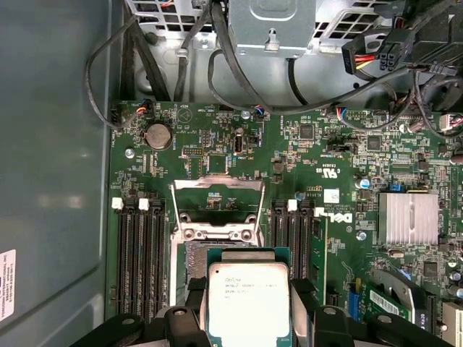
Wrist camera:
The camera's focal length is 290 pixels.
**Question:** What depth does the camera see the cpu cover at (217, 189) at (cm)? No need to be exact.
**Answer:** About 24 cm

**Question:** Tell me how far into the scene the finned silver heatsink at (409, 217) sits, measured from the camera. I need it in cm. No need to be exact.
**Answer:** About 23 cm

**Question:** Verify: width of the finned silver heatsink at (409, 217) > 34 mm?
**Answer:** Yes

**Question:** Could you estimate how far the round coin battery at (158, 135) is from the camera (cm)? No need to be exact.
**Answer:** About 23 cm

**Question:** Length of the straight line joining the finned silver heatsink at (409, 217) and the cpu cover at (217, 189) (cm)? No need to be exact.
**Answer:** About 16 cm

